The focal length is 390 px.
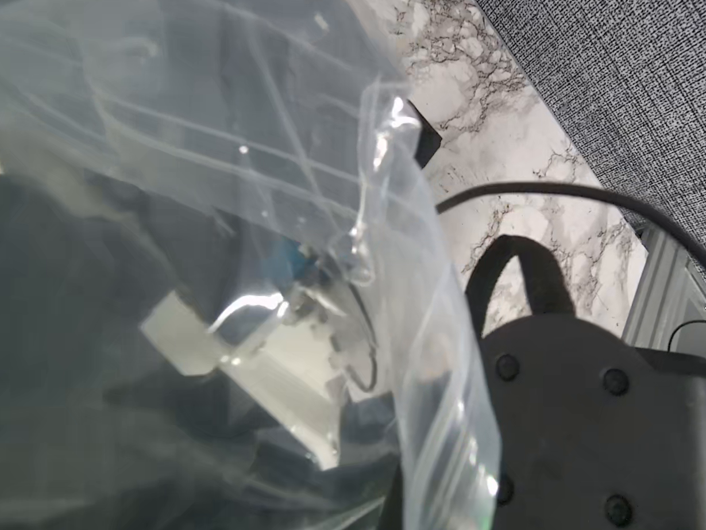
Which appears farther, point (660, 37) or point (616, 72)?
point (616, 72)

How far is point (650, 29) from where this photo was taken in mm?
377

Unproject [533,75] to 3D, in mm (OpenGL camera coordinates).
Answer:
(248, 242, -491)

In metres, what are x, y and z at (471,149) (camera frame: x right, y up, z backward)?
(0.121, 0.108, -0.371)

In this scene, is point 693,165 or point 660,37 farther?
point 693,165

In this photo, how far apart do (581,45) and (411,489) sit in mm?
531

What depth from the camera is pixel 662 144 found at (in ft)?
1.435

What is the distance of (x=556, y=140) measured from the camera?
0.429 metres

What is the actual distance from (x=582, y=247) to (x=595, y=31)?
0.786ft

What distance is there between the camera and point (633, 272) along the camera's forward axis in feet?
1.466

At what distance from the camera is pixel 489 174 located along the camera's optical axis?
14.78 inches

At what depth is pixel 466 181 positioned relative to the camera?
36.1 cm

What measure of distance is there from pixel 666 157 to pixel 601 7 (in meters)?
0.194

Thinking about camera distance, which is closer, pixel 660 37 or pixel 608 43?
pixel 660 37

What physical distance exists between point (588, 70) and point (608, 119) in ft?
0.220

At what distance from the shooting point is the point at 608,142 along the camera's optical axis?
18.92 inches

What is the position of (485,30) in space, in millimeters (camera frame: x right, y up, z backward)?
(150, 246, -412)

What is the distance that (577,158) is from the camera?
0.440 meters

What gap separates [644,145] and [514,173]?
22.3 centimetres

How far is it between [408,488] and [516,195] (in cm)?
36.4

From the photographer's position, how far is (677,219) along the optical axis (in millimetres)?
481
